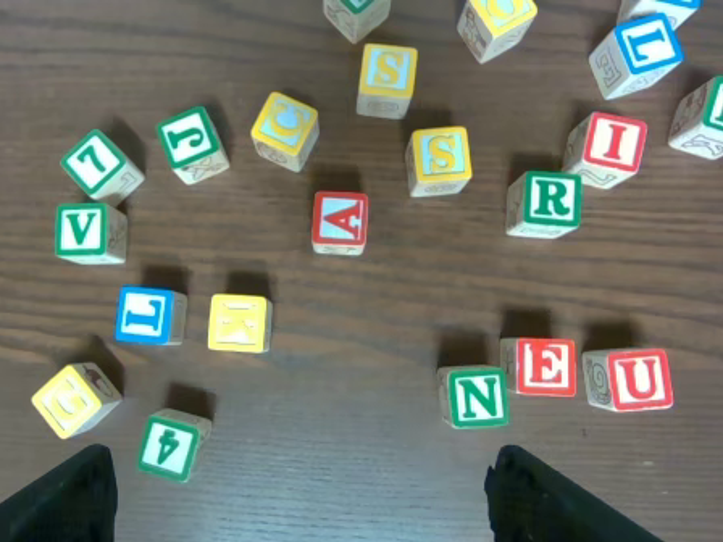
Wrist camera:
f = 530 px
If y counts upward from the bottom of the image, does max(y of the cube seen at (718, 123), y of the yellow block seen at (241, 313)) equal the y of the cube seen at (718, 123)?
yes
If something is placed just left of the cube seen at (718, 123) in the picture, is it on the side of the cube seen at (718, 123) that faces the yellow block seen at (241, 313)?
yes
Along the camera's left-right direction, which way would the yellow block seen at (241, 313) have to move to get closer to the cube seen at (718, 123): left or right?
right
